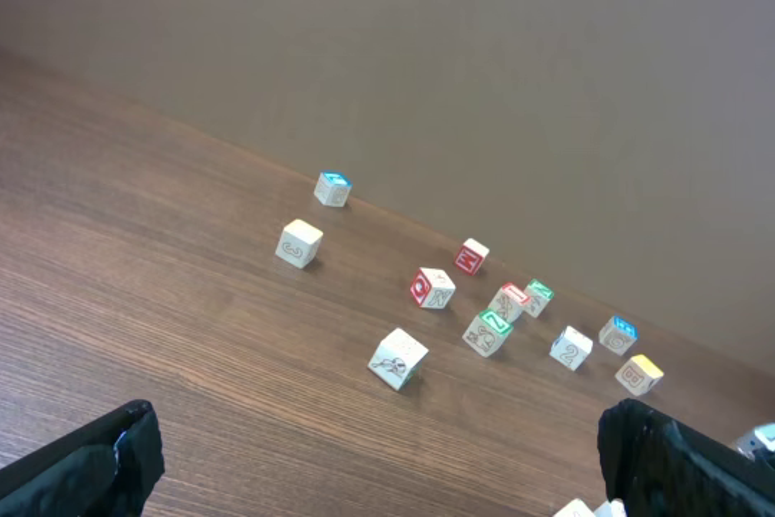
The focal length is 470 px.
Is the whitish cube located at x=488, y=331 narrow enough for a 5.4 cm grip? Yes or no?

yes

Is the airplane-marked cube located at x=395, y=364 too wide for the robot's fingers, which open to 8 cm? Yes or no?

no

